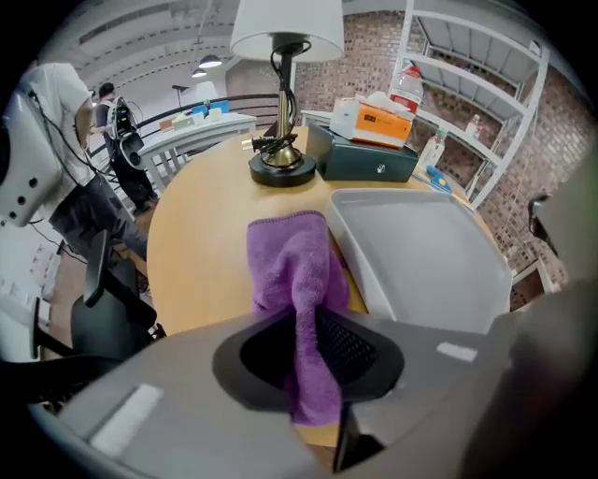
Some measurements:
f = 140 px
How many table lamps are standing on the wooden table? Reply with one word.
One

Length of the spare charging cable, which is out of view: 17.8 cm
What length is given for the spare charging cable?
17.8 cm

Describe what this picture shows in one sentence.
A gripper holds a purple cloth over a round wooden table with a lamp, a grey tray and a dark box on it, while people stand in the room behind.

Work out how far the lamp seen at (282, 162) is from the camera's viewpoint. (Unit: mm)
224 millimeters

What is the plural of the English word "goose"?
The plural of "goose" is "geese".

